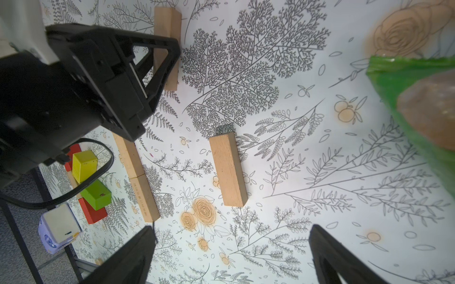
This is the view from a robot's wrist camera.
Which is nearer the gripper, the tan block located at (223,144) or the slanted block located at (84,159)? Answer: The tan block.
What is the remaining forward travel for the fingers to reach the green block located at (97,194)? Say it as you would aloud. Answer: Eighteen centimetres.
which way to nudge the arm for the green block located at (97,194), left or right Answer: Left.
